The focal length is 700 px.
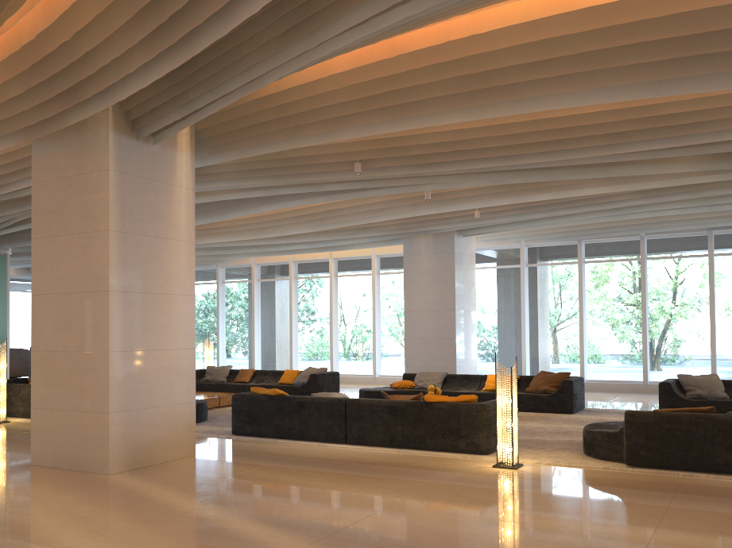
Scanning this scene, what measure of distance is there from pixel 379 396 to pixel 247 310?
9.45m

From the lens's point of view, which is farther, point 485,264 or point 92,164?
point 485,264

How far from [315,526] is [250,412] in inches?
179

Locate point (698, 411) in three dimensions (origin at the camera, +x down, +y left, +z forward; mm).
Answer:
(1369, -3301, 6900)

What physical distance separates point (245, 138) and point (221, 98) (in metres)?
1.73

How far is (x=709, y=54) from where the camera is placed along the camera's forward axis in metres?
6.03

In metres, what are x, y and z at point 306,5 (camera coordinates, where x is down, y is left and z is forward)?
(-1.90, 0.42, 5.12)

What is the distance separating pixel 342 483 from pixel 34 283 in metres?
4.11

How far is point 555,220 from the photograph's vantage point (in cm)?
1364

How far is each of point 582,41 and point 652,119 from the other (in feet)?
7.80

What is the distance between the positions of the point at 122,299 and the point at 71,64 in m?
2.34

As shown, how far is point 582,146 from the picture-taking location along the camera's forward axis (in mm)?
8397

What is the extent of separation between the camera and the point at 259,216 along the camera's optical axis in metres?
14.8

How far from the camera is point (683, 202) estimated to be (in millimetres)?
12093

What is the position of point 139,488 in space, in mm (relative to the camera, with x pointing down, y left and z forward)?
(1985, 2091, 6439)

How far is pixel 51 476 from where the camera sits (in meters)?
7.04

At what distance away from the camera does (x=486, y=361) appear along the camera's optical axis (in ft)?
57.6

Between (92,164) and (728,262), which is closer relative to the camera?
(92,164)

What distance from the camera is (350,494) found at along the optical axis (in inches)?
240

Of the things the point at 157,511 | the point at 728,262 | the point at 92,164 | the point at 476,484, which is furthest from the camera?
the point at 728,262

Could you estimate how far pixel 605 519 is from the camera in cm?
519

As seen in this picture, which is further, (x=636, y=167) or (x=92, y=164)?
(x=636, y=167)

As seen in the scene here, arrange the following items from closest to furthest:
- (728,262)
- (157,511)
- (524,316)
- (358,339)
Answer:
(157,511), (728,262), (524,316), (358,339)
